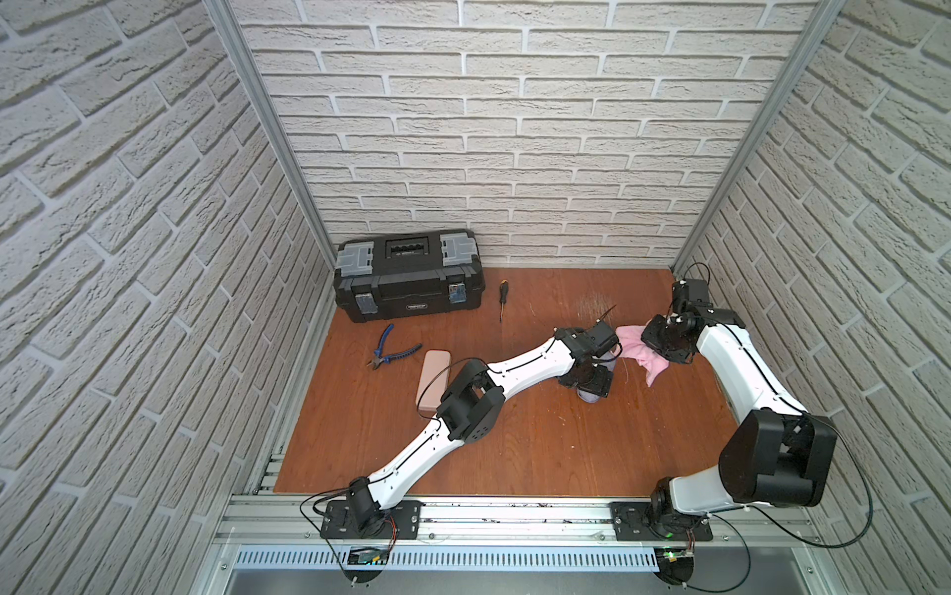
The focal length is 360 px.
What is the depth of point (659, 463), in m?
0.838
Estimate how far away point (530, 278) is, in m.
1.212
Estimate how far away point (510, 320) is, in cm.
109.6
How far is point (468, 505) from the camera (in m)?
0.789
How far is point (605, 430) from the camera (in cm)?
88.8
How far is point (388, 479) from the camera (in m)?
0.644
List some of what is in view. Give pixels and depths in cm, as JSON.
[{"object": "black handled screwdriver", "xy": [502, 291], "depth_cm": 114.2}, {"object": "black plastic toolbox", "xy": [438, 272], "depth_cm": 97.4}, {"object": "blue handled pliers", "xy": [379, 358], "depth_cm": 98.4}]
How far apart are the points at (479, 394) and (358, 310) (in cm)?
51.6
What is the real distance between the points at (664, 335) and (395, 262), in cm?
70.1
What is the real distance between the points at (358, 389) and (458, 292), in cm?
37.1
